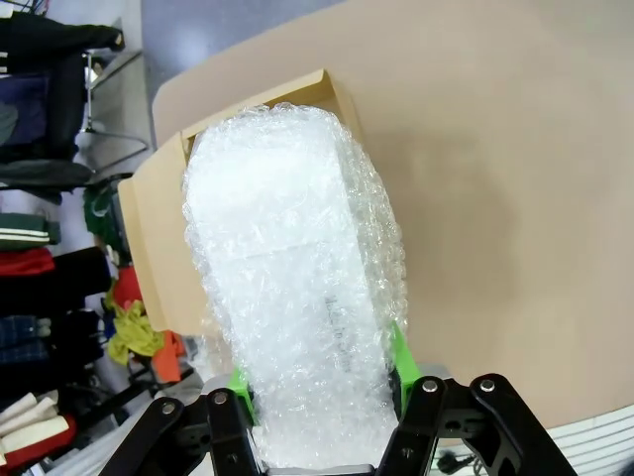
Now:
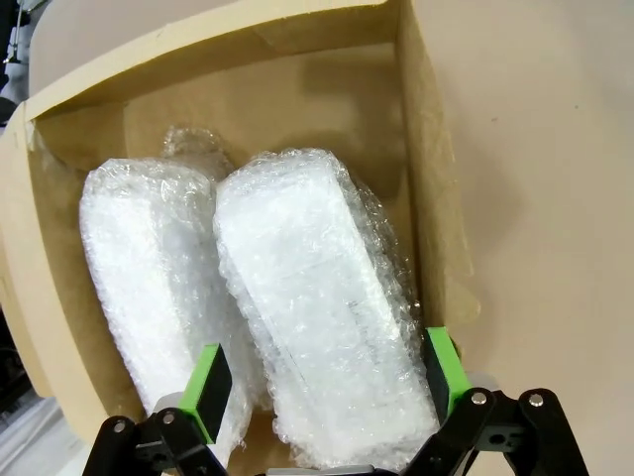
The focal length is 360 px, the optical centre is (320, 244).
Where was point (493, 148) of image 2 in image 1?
[401, 130]
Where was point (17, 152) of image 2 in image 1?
[175, 156]
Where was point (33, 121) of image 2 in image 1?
[187, 139]
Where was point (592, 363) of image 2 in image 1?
[506, 246]
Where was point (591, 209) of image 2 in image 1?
[466, 149]
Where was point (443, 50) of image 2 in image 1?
[369, 90]
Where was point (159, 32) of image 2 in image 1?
[247, 101]
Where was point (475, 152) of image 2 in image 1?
[392, 134]
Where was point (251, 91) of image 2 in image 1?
hidden
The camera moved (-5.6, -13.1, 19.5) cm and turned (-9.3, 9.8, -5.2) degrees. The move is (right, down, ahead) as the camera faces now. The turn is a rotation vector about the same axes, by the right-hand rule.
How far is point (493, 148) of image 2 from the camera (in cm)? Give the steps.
Match in image 1: (401, 130)
Lens distortion: too large to triangulate
Depth ~ 18.0 cm
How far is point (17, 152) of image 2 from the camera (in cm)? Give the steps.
Match in image 1: (175, 156)
Lens distortion: too large to triangulate
Depth ~ 13.6 cm
